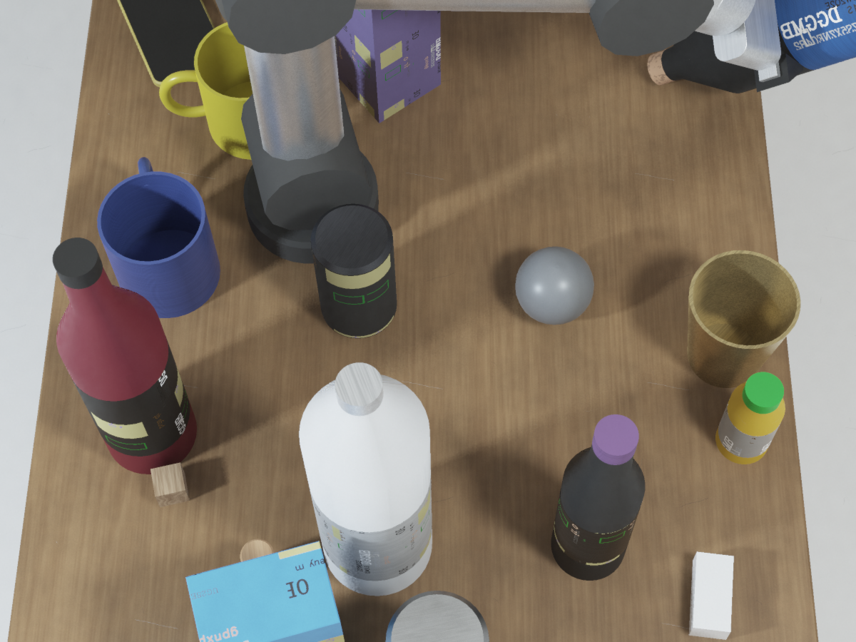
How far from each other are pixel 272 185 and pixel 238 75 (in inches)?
8.39

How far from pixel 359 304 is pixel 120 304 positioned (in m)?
0.24

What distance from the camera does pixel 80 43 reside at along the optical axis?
2.28m

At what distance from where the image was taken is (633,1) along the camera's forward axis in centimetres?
112.4

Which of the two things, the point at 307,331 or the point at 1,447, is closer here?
the point at 307,331

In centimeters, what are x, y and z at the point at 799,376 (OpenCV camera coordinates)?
(48.4, 7.3, 202.8)

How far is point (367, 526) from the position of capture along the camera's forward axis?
108.4 cm

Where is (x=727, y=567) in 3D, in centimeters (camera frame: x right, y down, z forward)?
(23.5, 19.3, 121.9)

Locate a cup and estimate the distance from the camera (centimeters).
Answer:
(738, 315), 132.1 centimeters

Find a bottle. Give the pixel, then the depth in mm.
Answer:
(369,479), 1020 mm

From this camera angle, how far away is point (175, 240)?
1377 mm

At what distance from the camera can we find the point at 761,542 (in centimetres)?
125.1

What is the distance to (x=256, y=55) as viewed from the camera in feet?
3.76

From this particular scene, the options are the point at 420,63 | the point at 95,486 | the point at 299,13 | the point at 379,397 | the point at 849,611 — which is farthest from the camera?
the point at 849,611

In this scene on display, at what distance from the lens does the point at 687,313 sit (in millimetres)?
1344

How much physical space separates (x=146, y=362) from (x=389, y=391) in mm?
210

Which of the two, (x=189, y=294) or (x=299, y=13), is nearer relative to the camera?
(x=299, y=13)

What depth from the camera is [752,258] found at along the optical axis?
4.116 ft

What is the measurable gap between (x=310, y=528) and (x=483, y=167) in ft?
1.23
